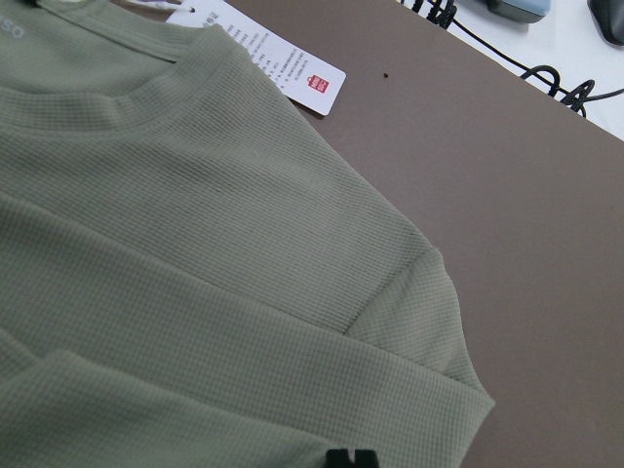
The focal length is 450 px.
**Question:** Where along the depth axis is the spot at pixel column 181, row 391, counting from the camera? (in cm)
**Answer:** 17.1 centimeters or so.

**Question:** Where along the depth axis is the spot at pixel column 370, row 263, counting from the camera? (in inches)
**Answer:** The camera is 9.0 inches from the spot at pixel column 370, row 263.

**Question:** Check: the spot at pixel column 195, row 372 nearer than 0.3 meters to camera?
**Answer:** Yes

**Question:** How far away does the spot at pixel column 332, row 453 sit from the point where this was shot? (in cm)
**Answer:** Around 16.1 centimeters.

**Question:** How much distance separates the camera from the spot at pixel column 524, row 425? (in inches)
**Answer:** Around 8.7 inches.

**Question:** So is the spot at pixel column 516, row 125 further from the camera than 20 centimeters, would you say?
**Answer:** Yes

